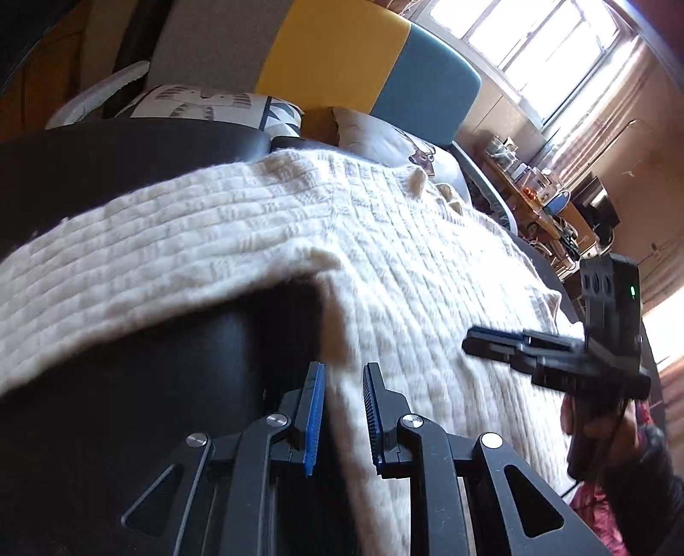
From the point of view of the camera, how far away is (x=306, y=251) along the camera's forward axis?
0.175 metres

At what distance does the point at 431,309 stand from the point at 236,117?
0.551 meters

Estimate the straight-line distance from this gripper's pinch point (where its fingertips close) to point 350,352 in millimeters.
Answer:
23

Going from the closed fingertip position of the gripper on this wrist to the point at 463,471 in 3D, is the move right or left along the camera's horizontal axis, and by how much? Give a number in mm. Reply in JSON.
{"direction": "right", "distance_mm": 39}

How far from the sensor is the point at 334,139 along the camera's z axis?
74.5 cm

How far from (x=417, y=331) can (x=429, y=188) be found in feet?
0.906

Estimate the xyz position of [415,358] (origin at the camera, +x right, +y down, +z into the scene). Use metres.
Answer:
(0.052, 0.042, 0.179)

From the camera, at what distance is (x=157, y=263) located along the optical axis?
0.128m

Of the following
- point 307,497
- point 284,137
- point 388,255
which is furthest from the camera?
point 284,137

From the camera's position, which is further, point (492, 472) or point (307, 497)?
point (307, 497)

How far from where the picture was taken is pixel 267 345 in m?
0.158

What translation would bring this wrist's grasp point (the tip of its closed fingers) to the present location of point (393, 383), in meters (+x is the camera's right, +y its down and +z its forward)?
(0.034, 0.019, 0.031)

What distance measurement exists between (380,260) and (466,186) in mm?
811

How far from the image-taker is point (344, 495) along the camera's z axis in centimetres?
12.4

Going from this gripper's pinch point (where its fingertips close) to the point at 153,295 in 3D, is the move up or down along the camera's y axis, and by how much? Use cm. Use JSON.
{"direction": "up", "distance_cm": 3.7}

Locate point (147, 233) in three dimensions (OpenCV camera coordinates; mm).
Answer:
(-126, -43, 133)

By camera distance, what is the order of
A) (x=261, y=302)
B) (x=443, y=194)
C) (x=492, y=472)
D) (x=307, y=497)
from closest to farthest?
(x=492, y=472) < (x=307, y=497) < (x=261, y=302) < (x=443, y=194)

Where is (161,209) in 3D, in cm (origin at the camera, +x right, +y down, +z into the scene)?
(-12.7, -6.3, 14.6)

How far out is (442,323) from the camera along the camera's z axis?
212mm

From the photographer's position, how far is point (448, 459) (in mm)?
59

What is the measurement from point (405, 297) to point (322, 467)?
141 mm

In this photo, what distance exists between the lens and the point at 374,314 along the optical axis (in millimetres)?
179

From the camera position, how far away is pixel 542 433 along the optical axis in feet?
0.655

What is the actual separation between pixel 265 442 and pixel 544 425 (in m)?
0.310

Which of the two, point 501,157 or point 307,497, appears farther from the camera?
point 501,157

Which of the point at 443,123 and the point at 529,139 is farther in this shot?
the point at 529,139

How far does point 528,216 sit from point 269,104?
1121 mm
